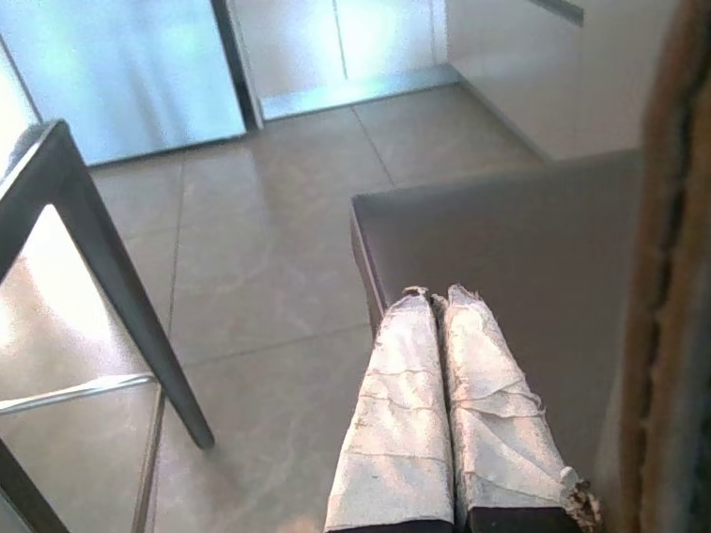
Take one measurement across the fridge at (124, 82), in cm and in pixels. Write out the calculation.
True size ≈ 64.6 cm
Opposite edges: (22, 82), (239, 82)
Size in the image = 239 - 22 = 217 px
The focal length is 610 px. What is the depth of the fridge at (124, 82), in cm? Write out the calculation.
Depth = focal length * true size / size in the image = 610 * 64.6 / 217 = 181.6 cm
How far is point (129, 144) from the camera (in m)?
1.995
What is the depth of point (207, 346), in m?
1.262
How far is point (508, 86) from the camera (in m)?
1.645
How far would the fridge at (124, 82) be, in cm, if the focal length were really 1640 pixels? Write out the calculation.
Depth = focal length * true size / size in the image = 1640 * 64.6 / 217 = 488.2 cm
